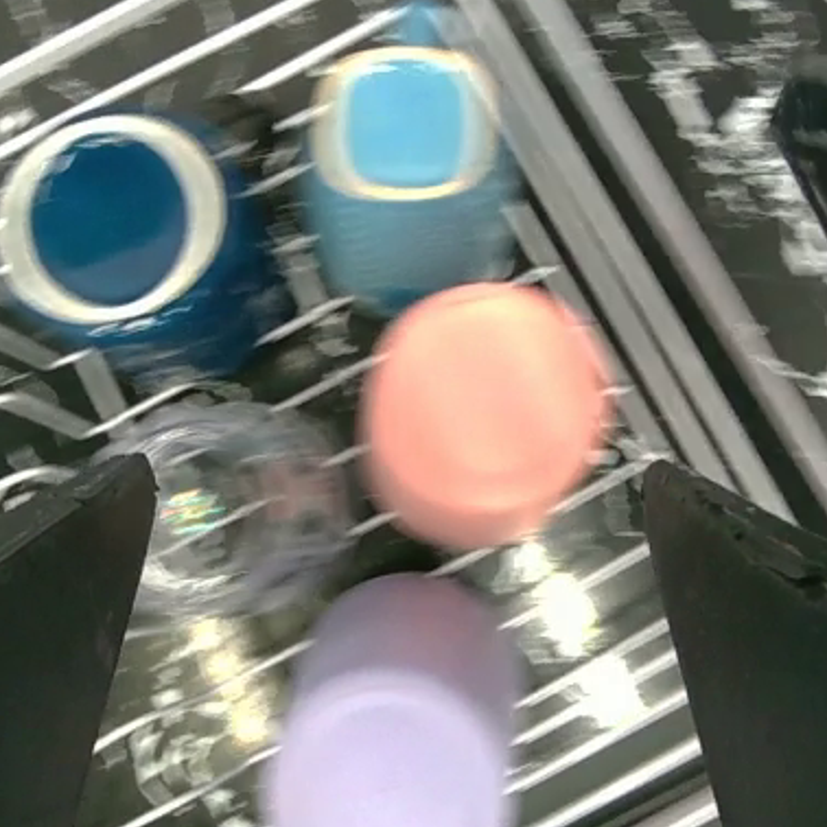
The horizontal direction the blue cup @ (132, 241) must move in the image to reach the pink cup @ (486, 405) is right.
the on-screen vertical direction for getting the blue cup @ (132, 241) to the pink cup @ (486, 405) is down
